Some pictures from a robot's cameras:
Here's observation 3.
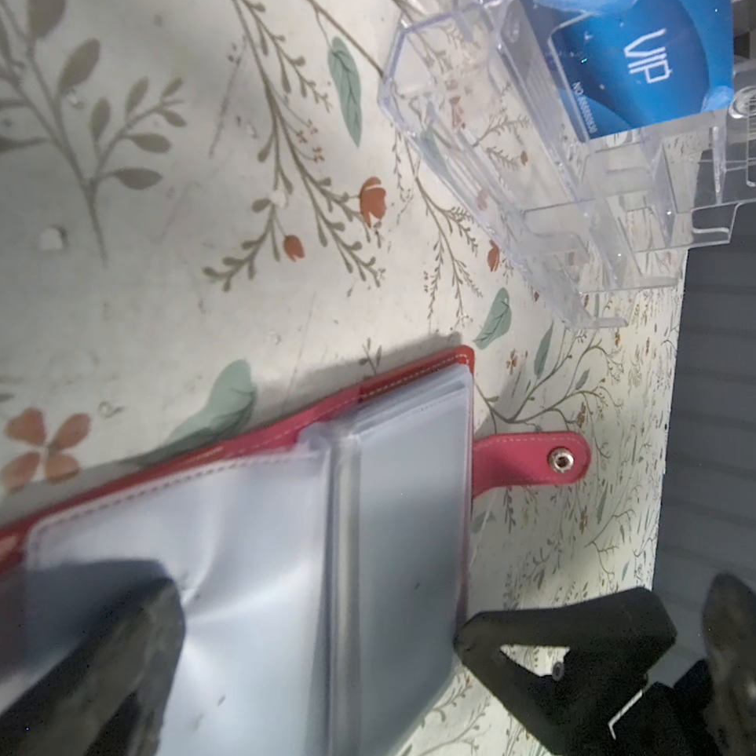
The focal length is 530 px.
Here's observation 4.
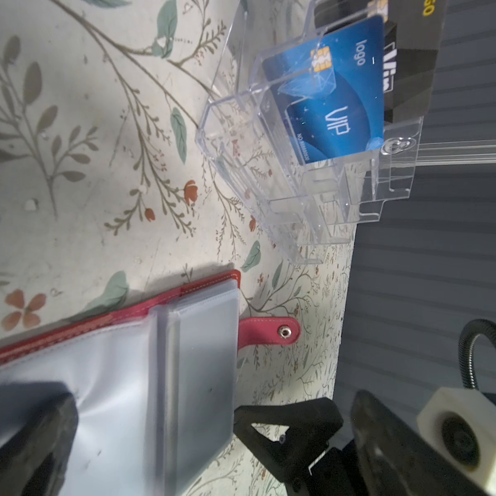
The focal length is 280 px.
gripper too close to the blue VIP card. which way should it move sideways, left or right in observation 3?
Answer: left
